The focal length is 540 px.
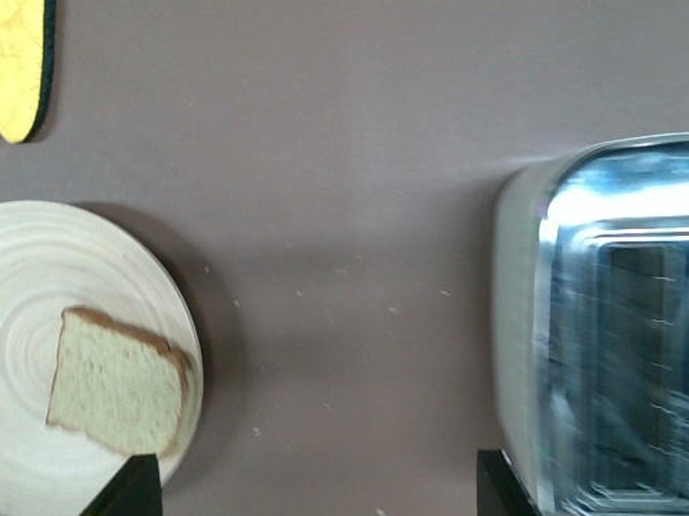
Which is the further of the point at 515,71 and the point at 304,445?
the point at 304,445

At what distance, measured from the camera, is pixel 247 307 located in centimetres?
49.9

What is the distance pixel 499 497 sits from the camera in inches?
4.74

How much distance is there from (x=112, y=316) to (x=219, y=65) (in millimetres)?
246

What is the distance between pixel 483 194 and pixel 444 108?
8.0 cm

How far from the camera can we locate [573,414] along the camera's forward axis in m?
0.29

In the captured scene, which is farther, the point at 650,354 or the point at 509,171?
the point at 509,171

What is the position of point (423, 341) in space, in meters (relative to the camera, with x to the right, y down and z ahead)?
(0.071, 0.075, 0.478)

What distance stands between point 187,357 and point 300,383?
104 mm

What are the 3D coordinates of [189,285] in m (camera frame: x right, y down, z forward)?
(-0.145, 0.025, 0.506)

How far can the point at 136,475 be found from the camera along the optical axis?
0.439 feet

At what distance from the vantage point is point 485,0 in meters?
0.44

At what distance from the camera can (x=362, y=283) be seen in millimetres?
480

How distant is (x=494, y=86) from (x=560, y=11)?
3.10 inches

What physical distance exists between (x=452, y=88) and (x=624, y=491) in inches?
12.76

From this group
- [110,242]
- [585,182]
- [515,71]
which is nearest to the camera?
[585,182]

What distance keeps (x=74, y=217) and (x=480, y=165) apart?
35.7 cm

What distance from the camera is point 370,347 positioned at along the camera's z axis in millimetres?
485

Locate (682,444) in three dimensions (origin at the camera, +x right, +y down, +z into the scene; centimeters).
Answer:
(18.4, 10.2, 28.5)

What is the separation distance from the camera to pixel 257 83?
0.47 m

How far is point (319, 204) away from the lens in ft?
1.57

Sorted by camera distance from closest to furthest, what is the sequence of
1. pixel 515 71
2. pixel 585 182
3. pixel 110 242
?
1. pixel 585 182
2. pixel 515 71
3. pixel 110 242

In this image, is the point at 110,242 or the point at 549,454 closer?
the point at 549,454
